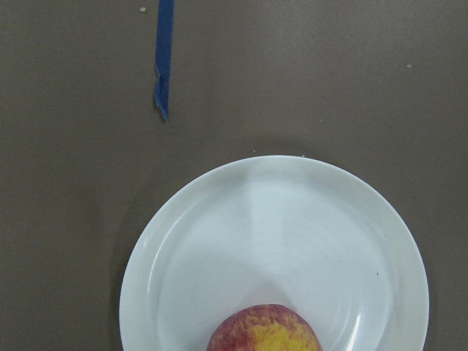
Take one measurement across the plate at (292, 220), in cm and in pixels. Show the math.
Physical span ~ 16.9 cm
Edge pixels: (131, 253), (420, 253)
Span in pixels = 420 - 131 = 289 px
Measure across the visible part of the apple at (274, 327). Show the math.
Physical span ~ 5.3 cm
Edge pixels: (217, 327), (311, 327)
Span in pixels = 311 - 217 = 94 px
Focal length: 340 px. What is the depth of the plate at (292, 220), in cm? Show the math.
Distance from the camera = focal length * physical span / span in pixels = 340 * 16.9 / 289 = 19.9 cm
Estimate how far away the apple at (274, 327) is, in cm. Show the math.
Distance from the camera = focal length * physical span / span in pixels = 340 * 5.3 / 94 = 19.2 cm
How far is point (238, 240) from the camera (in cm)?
20.4
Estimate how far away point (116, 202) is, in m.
0.204
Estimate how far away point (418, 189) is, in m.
0.213
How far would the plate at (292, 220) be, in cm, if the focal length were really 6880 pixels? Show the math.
Distance from the camera = focal length * physical span / span in pixels = 6880 * 16.9 / 289 = 402.3 cm
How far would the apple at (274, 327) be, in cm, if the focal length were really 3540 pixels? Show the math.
Distance from the camera = focal length * physical span / span in pixels = 3540 * 5.3 / 94 = 199.6 cm
